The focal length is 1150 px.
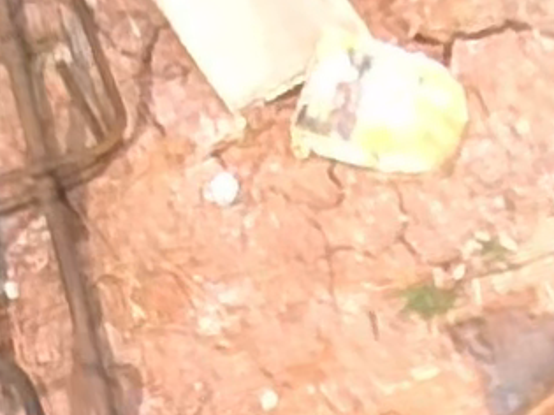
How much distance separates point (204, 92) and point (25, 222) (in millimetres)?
119

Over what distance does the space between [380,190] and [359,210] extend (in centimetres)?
1.6

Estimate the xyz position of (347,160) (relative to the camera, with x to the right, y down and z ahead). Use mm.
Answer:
(38, -25, 613)

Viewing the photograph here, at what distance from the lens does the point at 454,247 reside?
604 mm

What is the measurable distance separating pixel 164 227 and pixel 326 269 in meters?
0.089

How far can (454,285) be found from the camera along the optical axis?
1.957 ft

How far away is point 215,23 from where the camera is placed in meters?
0.625

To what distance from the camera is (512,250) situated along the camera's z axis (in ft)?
1.985

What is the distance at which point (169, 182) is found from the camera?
24.20 inches

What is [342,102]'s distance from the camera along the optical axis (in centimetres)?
61.7

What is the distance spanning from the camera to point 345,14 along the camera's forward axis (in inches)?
24.60

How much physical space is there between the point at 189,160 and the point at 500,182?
0.168 meters

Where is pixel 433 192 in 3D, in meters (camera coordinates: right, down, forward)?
(0.084, -0.008, 0.609)

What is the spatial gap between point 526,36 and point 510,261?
0.426 feet

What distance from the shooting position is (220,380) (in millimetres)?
595

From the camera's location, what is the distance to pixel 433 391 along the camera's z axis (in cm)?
57.8

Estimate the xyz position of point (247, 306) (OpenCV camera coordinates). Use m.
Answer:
(-0.016, 0.052, 0.599)
